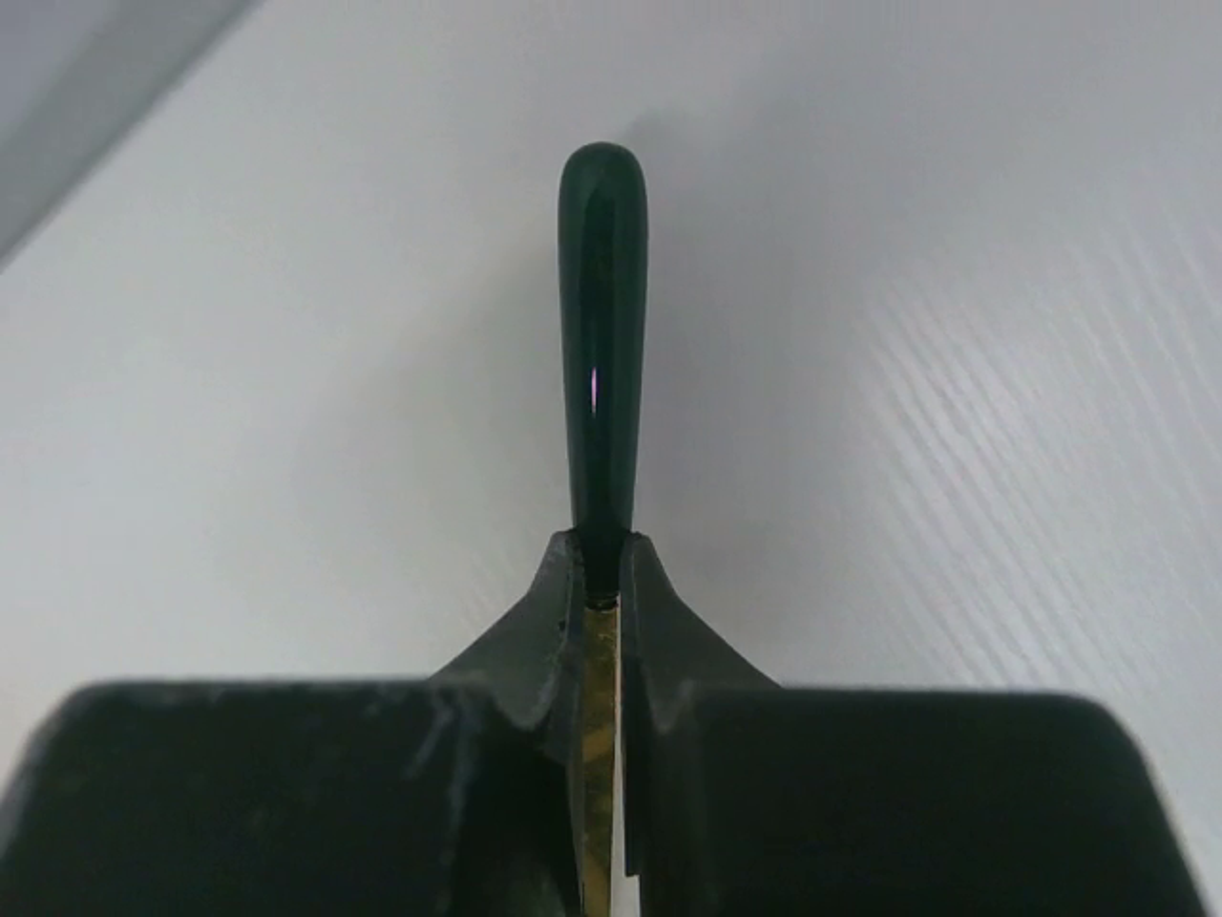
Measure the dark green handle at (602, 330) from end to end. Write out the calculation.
Physical size ≈ 7.7 cm
Opposite edges: (602, 144), (602, 602)
Size in the image = 602 − 144 = 458 px
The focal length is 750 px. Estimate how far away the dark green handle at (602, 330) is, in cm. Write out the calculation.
Depth = focal length × physical size / size in the image = 750 × 7.7 / 458 = 12.6 cm
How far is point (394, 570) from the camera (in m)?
0.198
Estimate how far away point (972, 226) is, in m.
0.144
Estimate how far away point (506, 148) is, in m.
0.165
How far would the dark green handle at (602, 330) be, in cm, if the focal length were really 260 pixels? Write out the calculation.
Depth = focal length × physical size / size in the image = 260 × 7.7 / 458 = 4.4 cm
